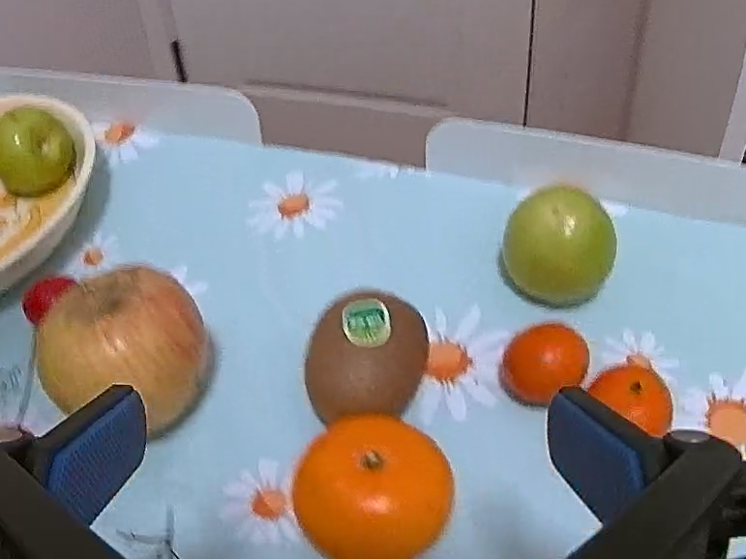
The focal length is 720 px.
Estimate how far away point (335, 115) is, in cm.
153.1
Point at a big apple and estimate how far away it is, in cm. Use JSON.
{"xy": [124, 347], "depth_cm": 26.1}
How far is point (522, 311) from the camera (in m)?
0.334
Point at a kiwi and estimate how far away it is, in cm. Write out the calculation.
Location: (367, 352)
Edge pixels: (305, 363), (429, 347)
Size in the image = sqrt((429 - 305)^2 + (363 - 347)^2) = 125 px
Actual size ≈ 5.1 cm
Depth = focal length * actual size / size in the image = 720 * 5.1 / 125 = 29.4 cm
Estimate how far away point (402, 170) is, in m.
0.412
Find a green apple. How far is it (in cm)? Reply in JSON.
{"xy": [30, 151], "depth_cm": 39.3}
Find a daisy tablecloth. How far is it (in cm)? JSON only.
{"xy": [701, 231], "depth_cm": 35.9}
